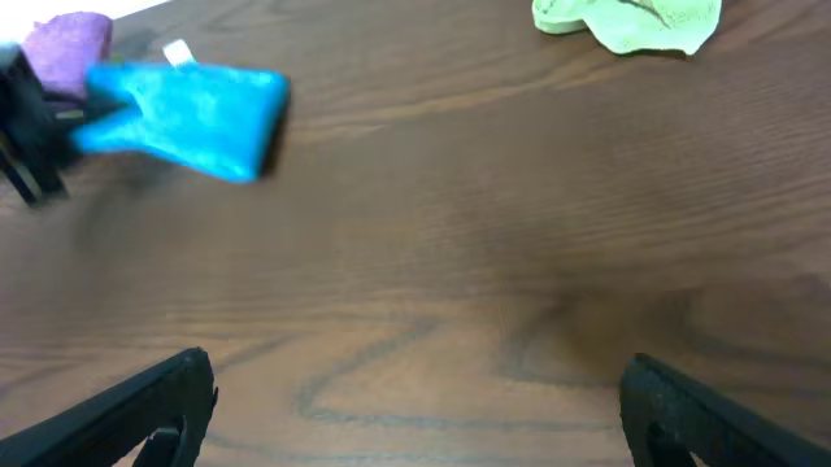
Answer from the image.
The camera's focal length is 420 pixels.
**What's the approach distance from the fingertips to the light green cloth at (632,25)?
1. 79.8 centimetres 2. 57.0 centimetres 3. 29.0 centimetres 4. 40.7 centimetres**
3

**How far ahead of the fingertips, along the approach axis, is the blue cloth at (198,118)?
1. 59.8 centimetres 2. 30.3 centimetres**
2

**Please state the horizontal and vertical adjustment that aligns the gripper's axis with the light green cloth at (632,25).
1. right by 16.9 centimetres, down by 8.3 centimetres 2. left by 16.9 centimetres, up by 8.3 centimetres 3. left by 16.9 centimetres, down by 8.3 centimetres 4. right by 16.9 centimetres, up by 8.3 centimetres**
4

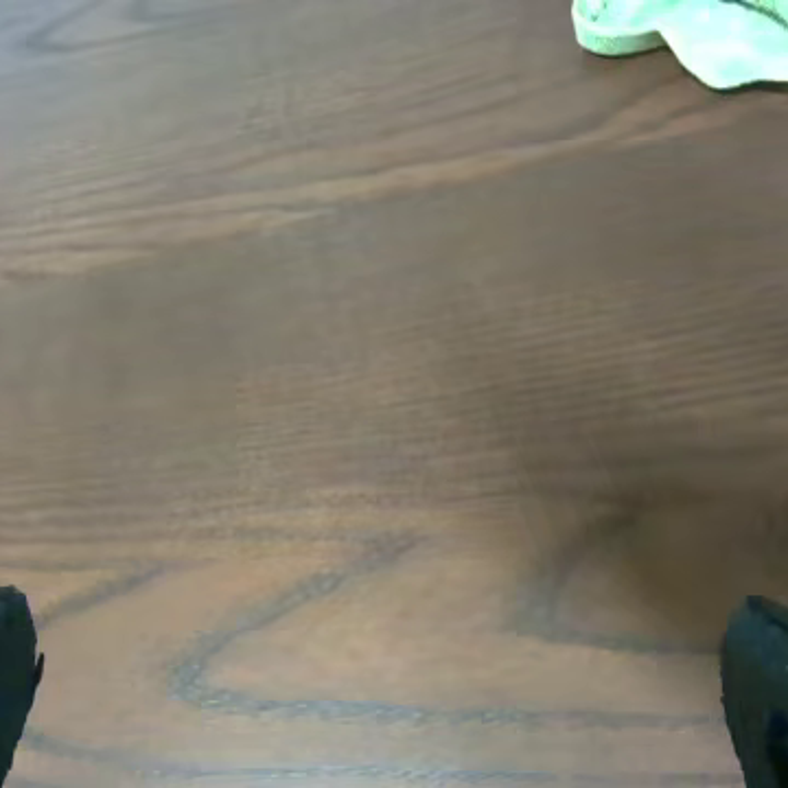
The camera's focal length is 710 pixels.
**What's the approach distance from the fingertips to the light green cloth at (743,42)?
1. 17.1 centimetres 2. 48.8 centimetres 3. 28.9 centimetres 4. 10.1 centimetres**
3

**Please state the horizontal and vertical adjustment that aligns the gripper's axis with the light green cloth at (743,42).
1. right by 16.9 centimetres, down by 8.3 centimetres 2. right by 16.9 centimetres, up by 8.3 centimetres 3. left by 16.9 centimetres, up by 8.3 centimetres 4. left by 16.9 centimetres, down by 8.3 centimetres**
2

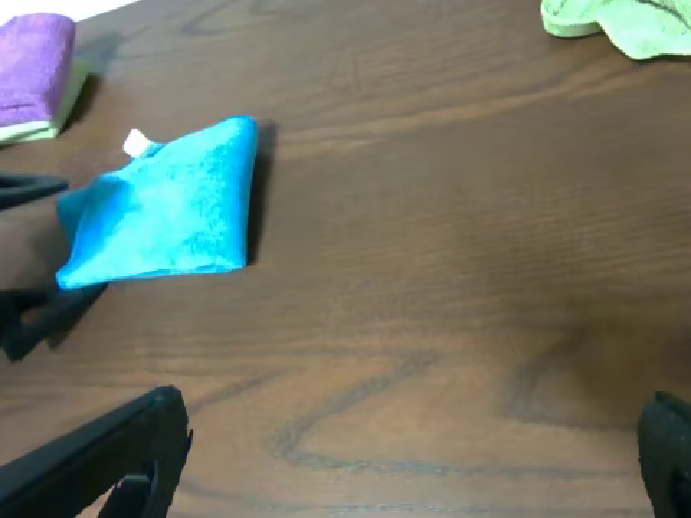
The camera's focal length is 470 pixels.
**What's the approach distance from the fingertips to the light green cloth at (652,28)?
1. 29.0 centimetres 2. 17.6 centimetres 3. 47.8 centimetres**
1

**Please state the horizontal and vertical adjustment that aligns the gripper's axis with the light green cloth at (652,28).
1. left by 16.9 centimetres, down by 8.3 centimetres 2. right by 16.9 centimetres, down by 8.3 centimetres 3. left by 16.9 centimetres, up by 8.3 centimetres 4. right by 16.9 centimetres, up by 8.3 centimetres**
4

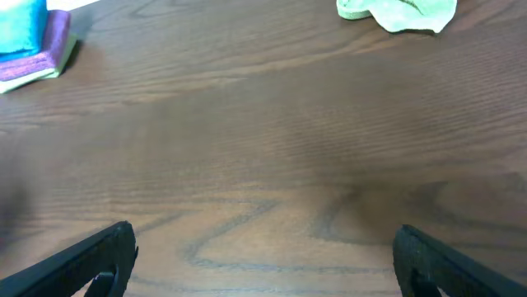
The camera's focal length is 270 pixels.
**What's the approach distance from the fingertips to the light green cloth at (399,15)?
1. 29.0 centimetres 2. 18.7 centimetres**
1

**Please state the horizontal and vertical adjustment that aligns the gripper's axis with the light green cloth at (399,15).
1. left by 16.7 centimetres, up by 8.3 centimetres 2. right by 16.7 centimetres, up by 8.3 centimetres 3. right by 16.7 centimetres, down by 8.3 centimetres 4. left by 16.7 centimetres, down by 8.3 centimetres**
2

